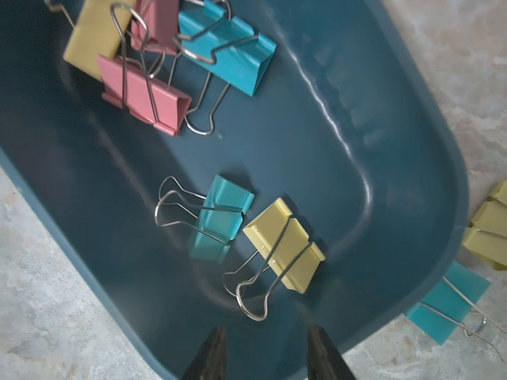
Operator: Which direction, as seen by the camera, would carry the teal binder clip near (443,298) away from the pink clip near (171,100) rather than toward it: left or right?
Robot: Right
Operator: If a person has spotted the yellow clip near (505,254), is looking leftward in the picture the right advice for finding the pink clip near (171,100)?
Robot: Yes
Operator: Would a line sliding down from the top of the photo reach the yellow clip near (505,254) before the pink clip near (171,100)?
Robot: No
